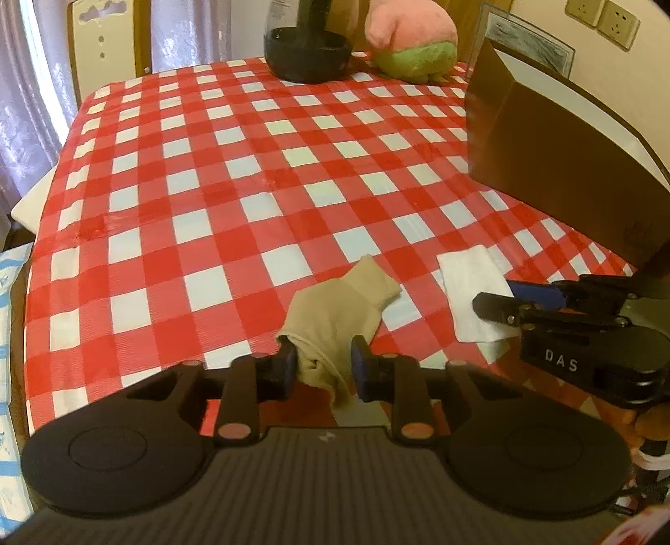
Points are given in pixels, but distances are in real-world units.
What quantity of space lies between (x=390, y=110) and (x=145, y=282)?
331mm

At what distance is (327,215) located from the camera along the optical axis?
0.239 m

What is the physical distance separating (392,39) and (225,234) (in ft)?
1.205

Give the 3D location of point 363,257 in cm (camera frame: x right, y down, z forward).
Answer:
(2.5, -0.6, 21.4)

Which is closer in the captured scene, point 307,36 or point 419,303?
point 419,303

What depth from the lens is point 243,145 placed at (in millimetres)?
277

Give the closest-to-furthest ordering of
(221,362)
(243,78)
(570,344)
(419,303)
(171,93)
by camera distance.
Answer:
1. (570,344)
2. (221,362)
3. (419,303)
4. (171,93)
5. (243,78)

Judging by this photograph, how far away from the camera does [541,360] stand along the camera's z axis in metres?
0.129

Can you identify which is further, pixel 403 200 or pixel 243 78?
pixel 243 78

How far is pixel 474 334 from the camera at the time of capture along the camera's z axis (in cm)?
19.5

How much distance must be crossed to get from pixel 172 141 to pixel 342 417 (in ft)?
0.945

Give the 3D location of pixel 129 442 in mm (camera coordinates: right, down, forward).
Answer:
(-42, 37, 49)

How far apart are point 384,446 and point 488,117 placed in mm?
321

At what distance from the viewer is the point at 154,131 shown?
0.911 ft

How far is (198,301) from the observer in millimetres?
183

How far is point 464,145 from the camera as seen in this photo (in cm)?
33.1

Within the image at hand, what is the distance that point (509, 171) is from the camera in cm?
26.6

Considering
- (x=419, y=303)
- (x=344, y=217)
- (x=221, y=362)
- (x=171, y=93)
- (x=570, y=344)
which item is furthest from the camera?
(x=171, y=93)

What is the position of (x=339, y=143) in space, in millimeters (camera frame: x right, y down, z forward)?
(13, -123, 298)

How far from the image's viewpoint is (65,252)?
0.182 m

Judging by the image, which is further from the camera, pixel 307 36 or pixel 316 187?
pixel 307 36

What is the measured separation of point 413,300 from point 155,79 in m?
0.460

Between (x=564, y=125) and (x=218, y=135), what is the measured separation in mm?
335
